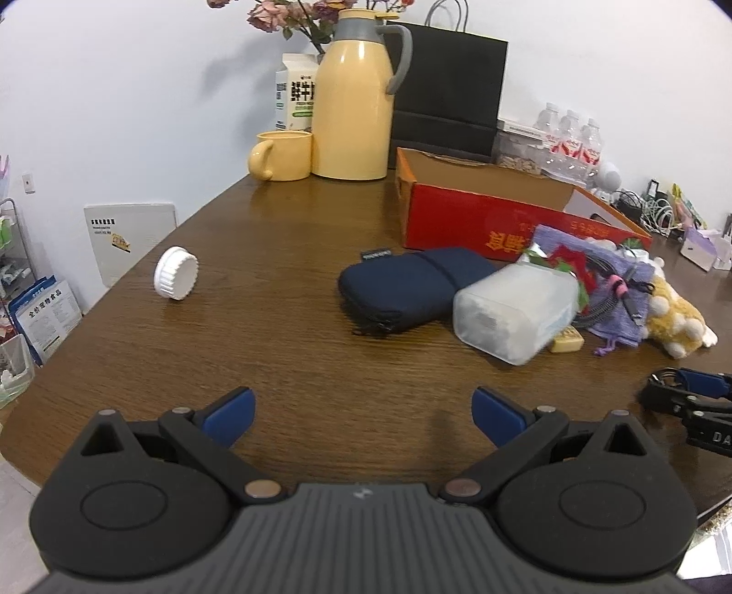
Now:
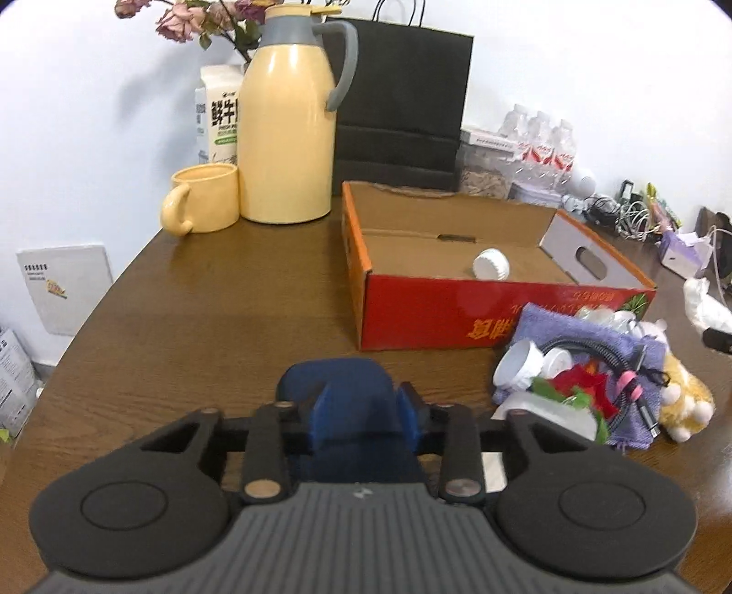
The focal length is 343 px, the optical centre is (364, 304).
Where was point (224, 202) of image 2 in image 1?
[299, 160]
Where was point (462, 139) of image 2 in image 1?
[498, 127]
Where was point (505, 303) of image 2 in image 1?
[519, 221]
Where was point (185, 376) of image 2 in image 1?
[270, 252]
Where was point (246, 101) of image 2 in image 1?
[322, 82]
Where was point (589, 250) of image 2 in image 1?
[601, 216]
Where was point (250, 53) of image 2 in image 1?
[322, 46]
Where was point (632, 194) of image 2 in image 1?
[658, 192]
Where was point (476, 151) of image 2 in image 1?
[509, 138]
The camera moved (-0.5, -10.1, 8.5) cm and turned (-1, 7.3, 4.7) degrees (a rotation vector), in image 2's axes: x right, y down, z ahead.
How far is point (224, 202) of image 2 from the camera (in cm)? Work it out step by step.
Match in image 1: (299, 160)
Lens distortion: too large to triangulate
Depth by eye ≈ 41.6 cm
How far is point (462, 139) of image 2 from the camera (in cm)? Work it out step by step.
Match in image 1: (498, 127)
Lens distortion: too large to triangulate
Depth by eye ≈ 52.2 cm
